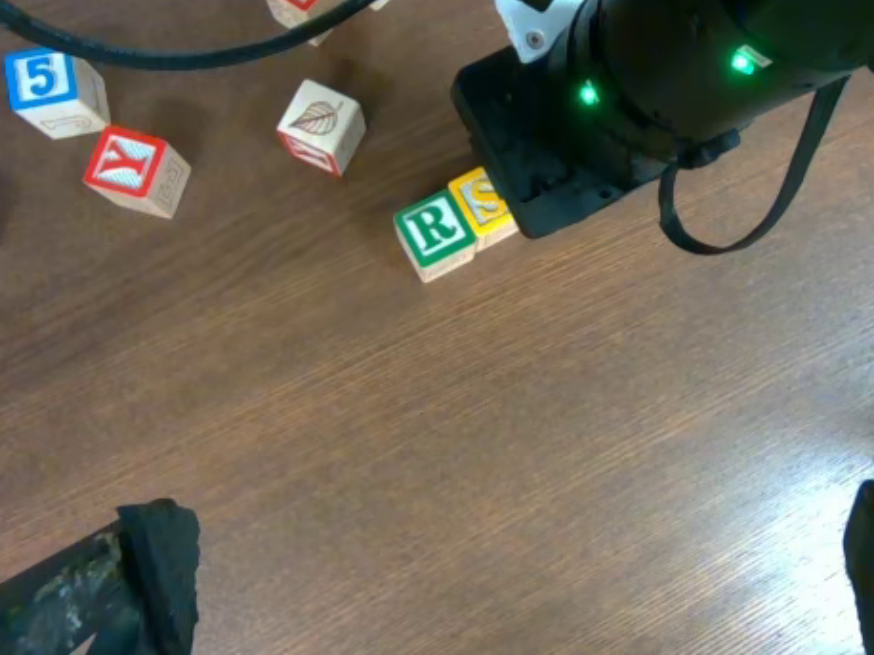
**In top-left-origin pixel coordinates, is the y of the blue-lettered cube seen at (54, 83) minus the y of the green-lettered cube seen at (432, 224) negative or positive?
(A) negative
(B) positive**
A

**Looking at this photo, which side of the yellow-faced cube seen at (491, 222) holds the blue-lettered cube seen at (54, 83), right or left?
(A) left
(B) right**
A

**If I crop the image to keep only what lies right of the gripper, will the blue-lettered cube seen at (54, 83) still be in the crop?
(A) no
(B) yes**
A

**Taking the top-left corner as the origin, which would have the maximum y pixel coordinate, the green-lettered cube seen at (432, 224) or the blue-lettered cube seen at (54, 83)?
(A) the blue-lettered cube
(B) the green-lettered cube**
B

